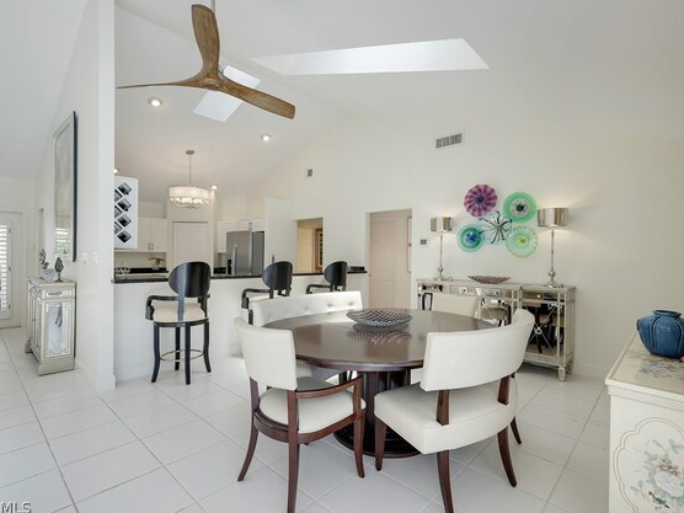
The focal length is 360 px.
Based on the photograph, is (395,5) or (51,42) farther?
(51,42)

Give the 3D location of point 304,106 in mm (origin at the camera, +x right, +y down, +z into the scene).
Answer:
(-599, -2381, 5641)

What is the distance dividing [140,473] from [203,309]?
1.82 metres

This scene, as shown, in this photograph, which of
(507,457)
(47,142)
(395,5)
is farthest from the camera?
(47,142)

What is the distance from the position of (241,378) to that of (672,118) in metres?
4.45

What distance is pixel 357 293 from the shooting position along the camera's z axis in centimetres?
346

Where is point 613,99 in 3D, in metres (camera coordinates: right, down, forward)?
(2.31, -1.34, 3.07)

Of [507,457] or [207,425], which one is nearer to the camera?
[507,457]

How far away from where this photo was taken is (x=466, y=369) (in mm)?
1610

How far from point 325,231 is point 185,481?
4.86 m

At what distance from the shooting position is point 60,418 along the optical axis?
2572 millimetres

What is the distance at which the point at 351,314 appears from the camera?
255 centimetres

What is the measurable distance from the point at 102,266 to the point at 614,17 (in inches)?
164

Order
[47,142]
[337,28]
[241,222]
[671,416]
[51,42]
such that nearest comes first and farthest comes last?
[671,416] → [337,28] → [51,42] → [47,142] → [241,222]

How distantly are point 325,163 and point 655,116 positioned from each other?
178 inches

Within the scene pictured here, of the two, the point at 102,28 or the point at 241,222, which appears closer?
the point at 102,28

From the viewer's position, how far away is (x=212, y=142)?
5981 millimetres

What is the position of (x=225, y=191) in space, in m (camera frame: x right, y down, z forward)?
(-2.58, -1.44, 7.86)

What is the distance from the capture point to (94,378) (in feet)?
10.5

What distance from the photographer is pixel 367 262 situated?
19.2 feet

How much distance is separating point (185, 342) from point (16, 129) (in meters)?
4.02

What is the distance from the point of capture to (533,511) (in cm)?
173

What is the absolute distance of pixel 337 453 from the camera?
87.0 inches
